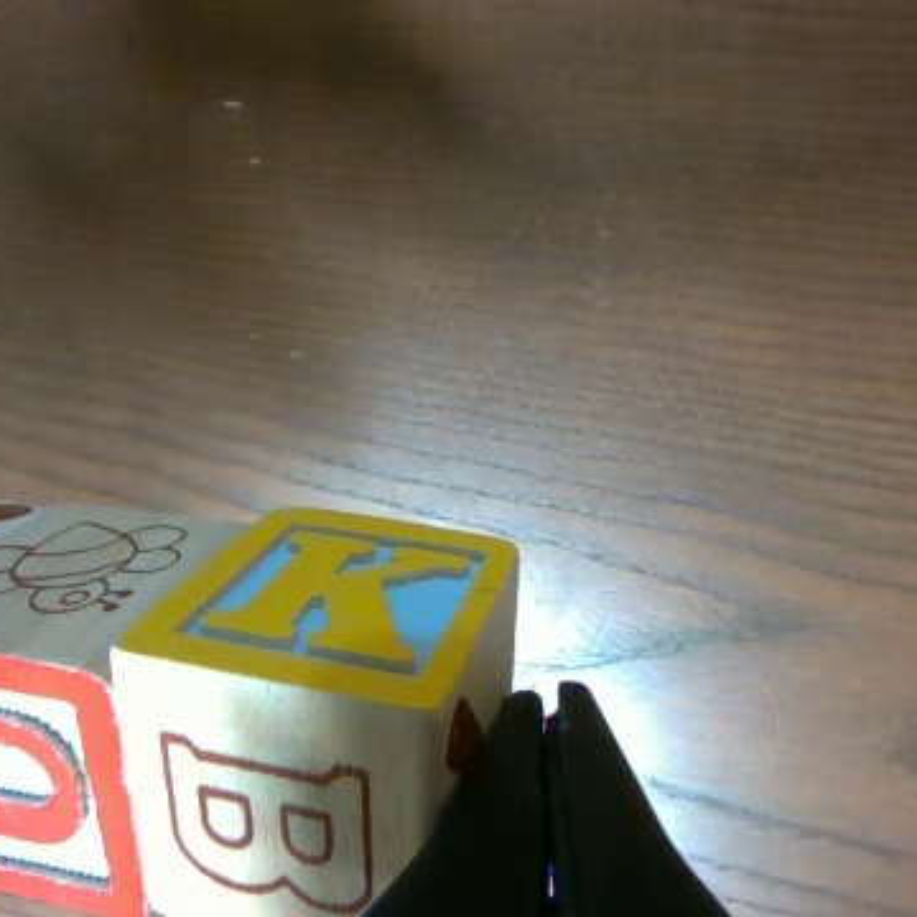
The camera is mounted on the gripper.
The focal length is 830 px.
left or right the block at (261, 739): left
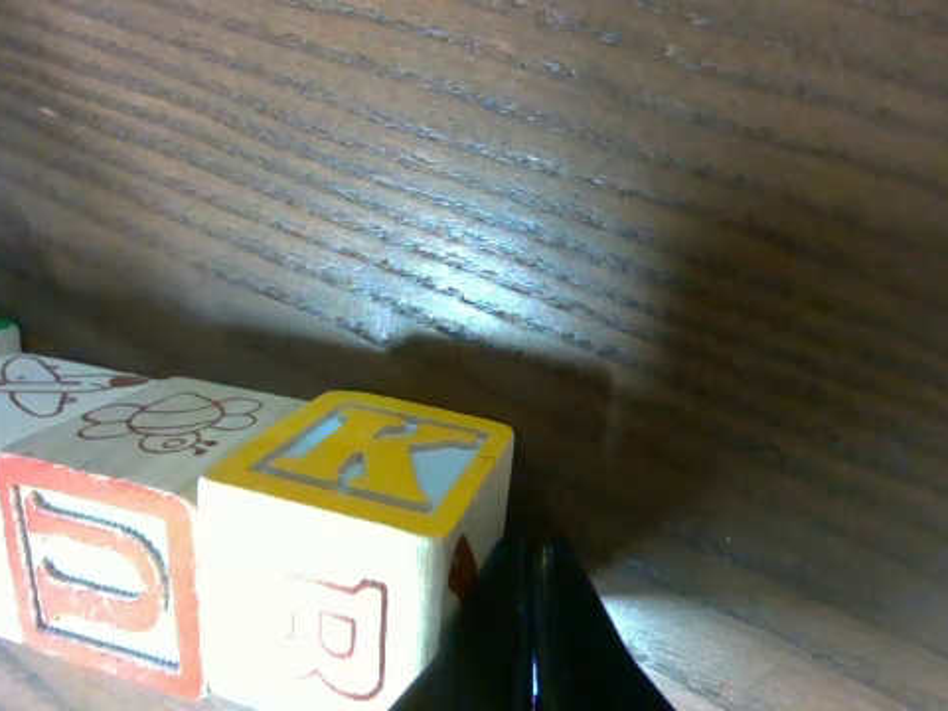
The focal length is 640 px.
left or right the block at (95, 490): left
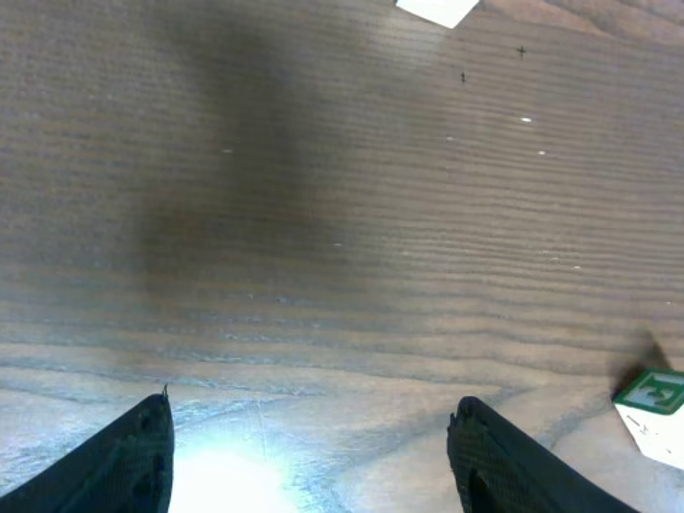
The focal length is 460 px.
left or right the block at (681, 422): right
